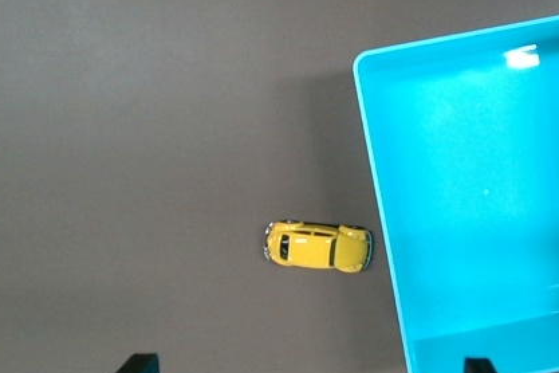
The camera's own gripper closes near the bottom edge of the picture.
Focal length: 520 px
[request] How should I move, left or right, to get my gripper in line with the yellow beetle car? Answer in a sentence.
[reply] The yellow beetle car is positioned to the gripper's left.
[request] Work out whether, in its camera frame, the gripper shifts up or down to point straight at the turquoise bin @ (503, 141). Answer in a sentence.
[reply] As shown by the wrist cam, the gripper reaches the turquoise bin in aim by moving up.
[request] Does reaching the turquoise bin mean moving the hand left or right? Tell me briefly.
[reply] The turquoise bin is positioned to the gripper's right.
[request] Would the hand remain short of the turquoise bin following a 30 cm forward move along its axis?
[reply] Yes.
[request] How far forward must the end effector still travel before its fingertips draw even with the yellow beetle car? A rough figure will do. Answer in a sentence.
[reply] The approach depth from the fingertips to the yellow beetle car is about 36 cm.
